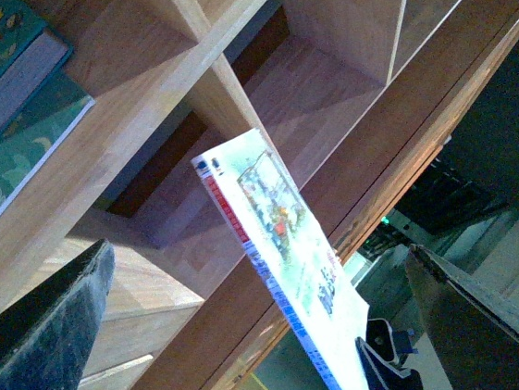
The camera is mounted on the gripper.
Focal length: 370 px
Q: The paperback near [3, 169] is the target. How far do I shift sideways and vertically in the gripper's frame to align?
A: Go 0.206 m to the left and 0.087 m down.
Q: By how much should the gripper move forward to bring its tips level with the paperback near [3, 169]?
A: About 0.207 m, forward only.
